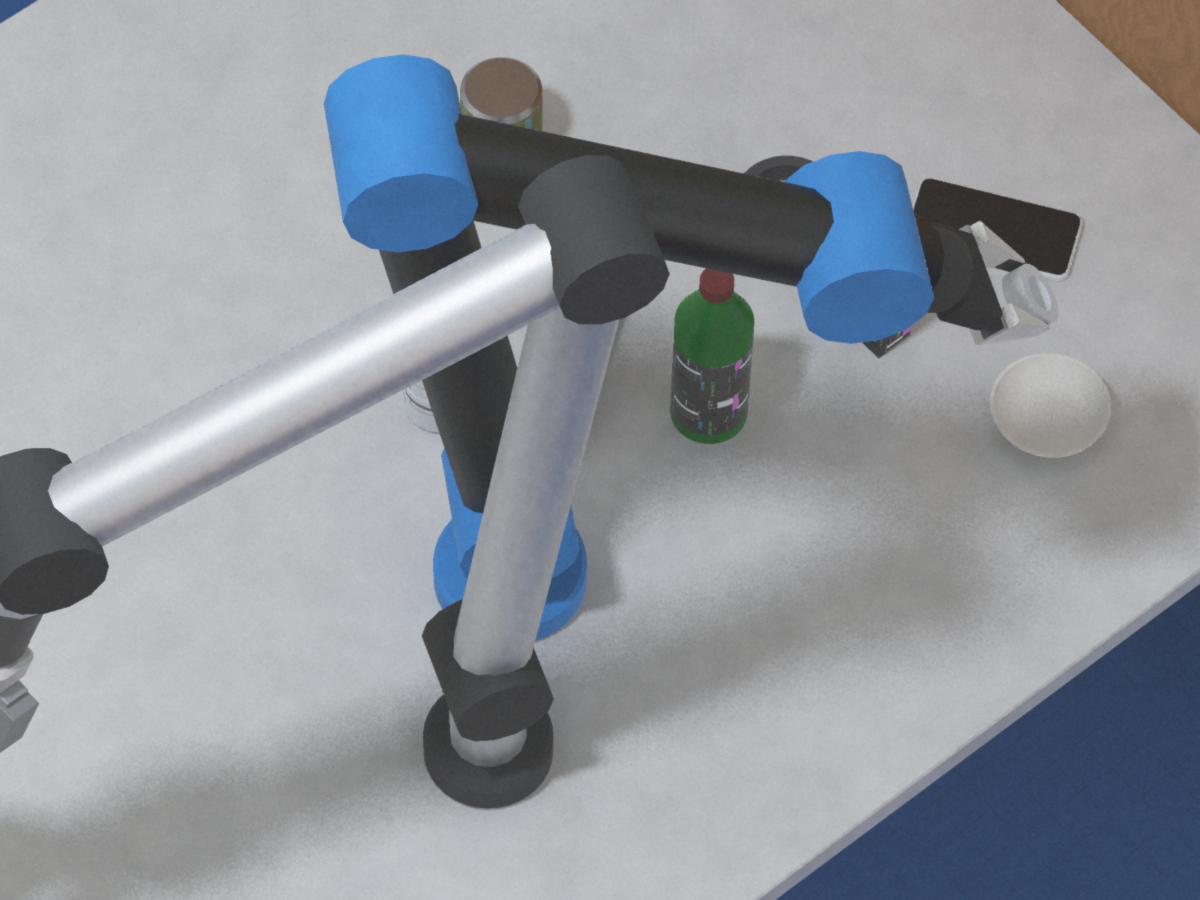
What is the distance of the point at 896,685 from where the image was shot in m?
4.18

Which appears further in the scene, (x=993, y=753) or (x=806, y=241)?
(x=993, y=753)

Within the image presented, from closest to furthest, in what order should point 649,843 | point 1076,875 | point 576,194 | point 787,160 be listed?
point 576,194, point 649,843, point 787,160, point 1076,875

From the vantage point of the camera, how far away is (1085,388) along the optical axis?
170.44 inches

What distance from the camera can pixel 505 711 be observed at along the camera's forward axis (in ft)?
13.09

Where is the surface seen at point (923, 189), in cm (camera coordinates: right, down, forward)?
(29.5, -23.7, 444.4)

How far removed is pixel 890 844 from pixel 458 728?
3.160 ft

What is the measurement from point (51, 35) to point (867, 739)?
1.04m

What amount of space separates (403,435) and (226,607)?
9.08 inches

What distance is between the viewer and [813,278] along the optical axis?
369.8 cm

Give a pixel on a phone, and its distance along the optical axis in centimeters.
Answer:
(1007, 218), 442.9 centimeters

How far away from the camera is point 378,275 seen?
439.6 cm

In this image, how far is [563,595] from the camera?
4.18 meters

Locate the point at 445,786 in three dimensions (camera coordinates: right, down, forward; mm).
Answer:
(-130, 283, 4105)

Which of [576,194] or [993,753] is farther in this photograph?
[993,753]

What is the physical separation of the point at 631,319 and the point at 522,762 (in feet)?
1.57

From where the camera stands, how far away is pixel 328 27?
4540mm

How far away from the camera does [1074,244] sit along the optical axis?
4.42 m
